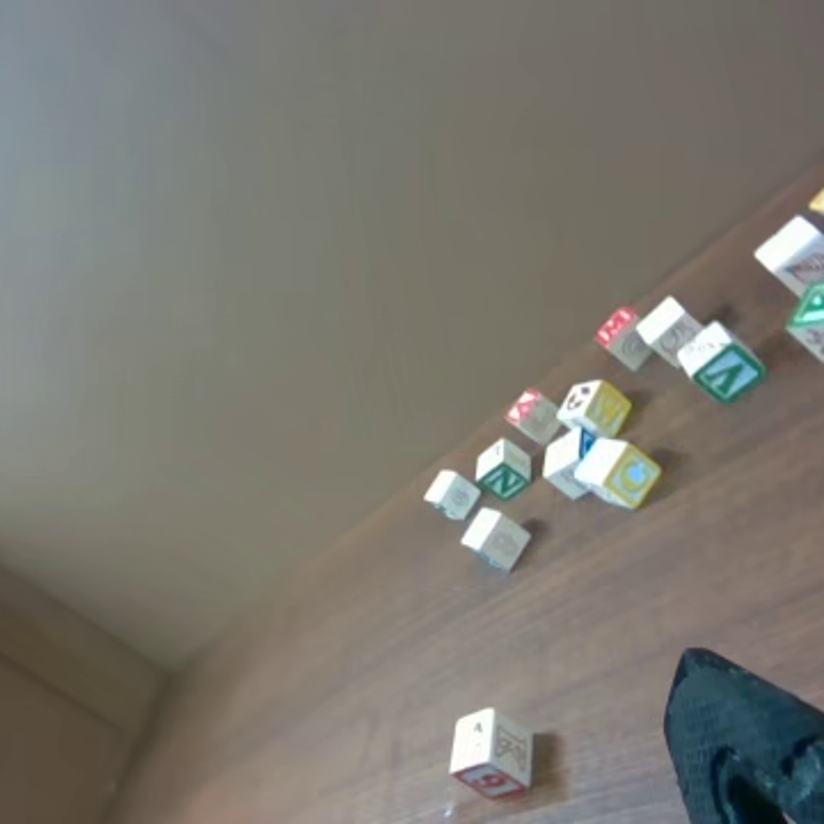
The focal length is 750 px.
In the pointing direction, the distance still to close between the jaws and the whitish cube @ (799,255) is 336 mm.
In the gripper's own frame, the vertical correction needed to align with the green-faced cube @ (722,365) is 78 mm down.
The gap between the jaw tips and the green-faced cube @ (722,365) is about 400 mm.
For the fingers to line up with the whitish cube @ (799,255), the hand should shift 268 mm to the right.
